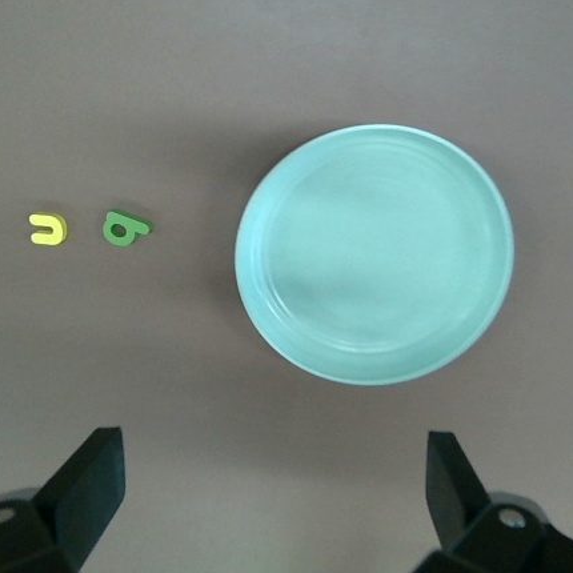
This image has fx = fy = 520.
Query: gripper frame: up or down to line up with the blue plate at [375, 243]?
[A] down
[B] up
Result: [B] up
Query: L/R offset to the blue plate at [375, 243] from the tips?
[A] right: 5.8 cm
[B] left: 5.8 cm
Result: [A] right: 5.8 cm
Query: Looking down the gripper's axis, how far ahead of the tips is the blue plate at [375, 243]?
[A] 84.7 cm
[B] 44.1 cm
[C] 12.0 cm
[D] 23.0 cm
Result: [D] 23.0 cm
